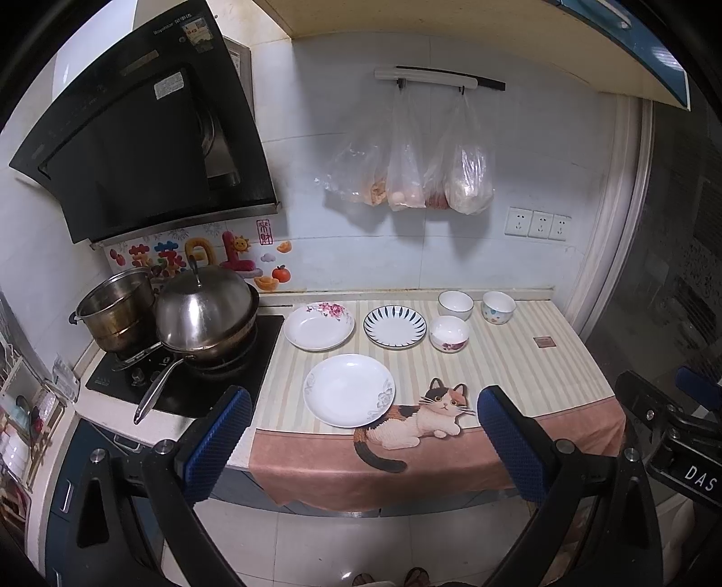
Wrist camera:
(1) what depth is the striped mat at (519, 361) at
Report lengths in centimeters. Leave out the unit.
Solution: 69.8
